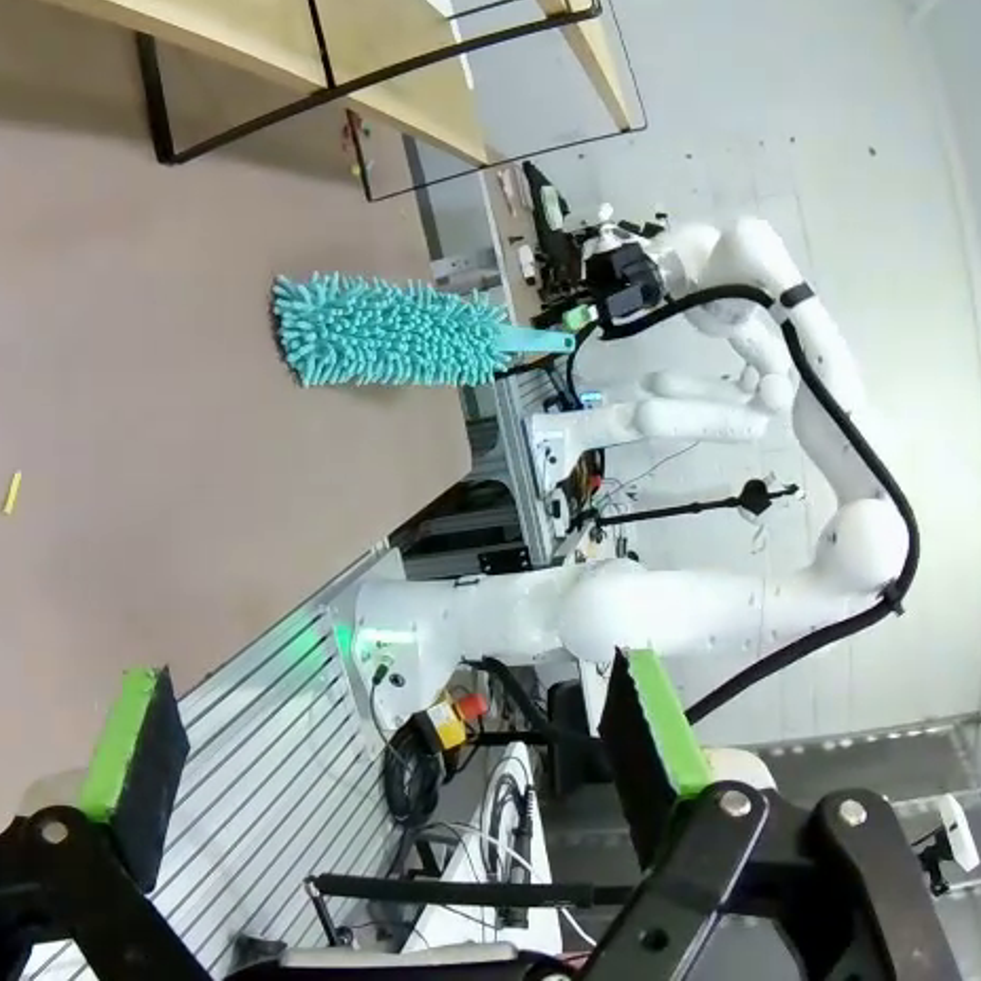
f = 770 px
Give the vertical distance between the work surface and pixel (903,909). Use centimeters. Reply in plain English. Relative to the work surface, the height of pixel (903,909) is 39.8 centimetres.
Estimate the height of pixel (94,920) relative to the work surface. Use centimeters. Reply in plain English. Relative to the work surface, the height of pixel (94,920) is 30.7 centimetres.
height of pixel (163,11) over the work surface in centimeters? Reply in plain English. Measured up from the work surface, pixel (163,11) is at 15.8 centimetres.
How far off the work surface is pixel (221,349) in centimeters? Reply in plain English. Measured up from the work surface, pixel (221,349) is at 0.0 centimetres.
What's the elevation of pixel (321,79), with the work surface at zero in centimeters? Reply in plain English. Measured up from the work surface, pixel (321,79) is at 15.9 centimetres.
